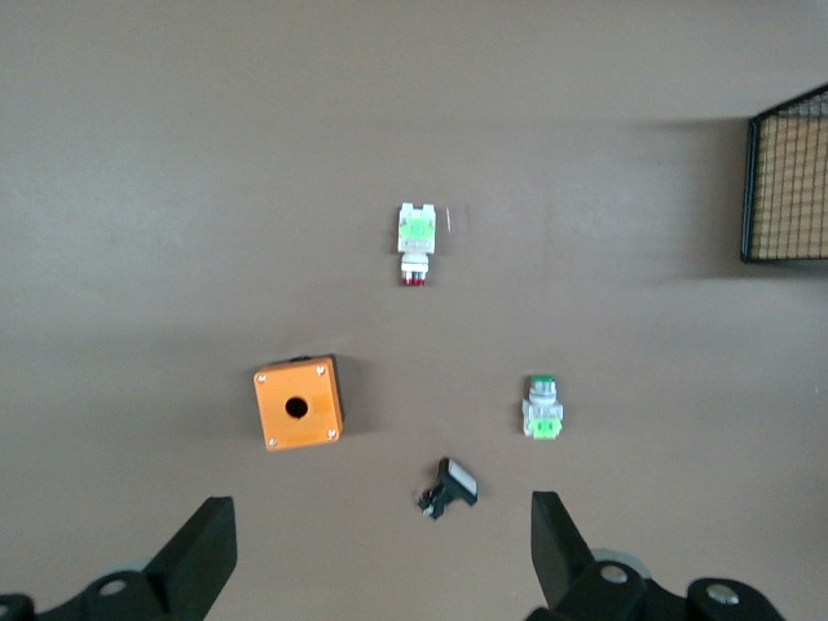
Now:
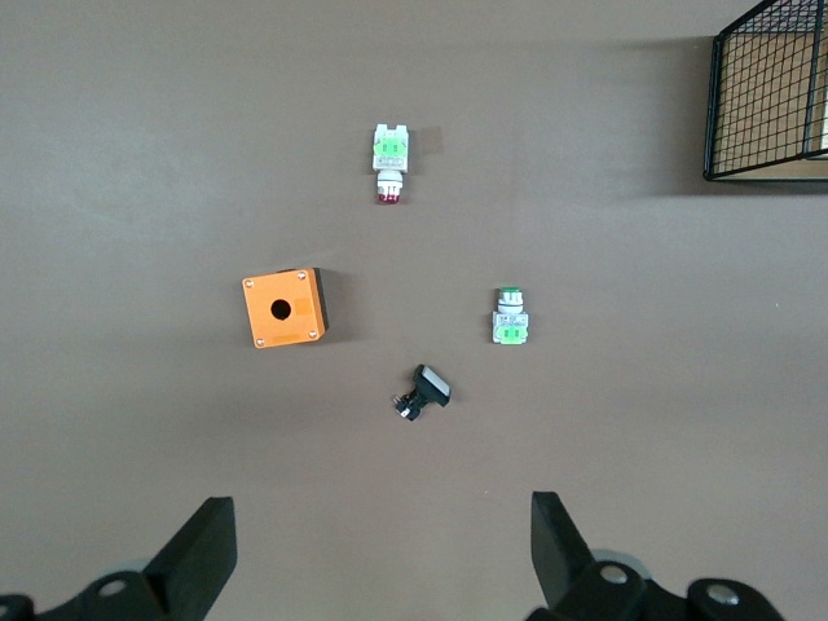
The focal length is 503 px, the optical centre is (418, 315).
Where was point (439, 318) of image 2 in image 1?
[465, 408]
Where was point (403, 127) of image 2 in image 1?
[430, 206]
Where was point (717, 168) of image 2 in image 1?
[755, 252]
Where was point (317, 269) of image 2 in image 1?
[334, 356]
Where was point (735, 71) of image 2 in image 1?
[773, 154]
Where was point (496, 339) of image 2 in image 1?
[527, 431]
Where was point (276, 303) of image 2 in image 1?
[291, 401]
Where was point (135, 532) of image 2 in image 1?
out of view
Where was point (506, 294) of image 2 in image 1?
[538, 383]
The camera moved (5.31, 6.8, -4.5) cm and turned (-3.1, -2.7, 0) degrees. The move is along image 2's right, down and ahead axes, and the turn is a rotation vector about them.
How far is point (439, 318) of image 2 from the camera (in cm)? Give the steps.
Same point in image 1: (465, 408)
Lens distortion: small
Corrected for the turn = (465, 408) rotated by (3.1, 2.7, 0) degrees = (489, 381)
Parallax in y = 381 - 318 = 63 px
Pixels from centre = 381 - 315 = 66 px
Depth = (focal length * move down - pixels from centre * move ahead) / parallax = (503 * 6.8 - 66 * (-4.5)) / 63 = (3420.4 - (-297)) / 63 = 3717.4 / 63 = 59.0 cm
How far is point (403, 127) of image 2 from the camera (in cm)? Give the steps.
Same point in image 1: (430, 206)
Lens distortion: small
Corrected for the turn = (430, 206) rotated by (3.1, 2.7, 0) degrees = (454, 177)
Parallax in x = 454 - 403 = 51 px
Pixels from centre = 454 - 418 = 36 px
Depth = (focal length * move right - pixels from centre * move ahead) / parallax = (503 * 5.31 - 36 * (-4.5)) / 51 = (2670.93 - (-162)) / 51 = 2832.93 / 51 = 55.5 cm
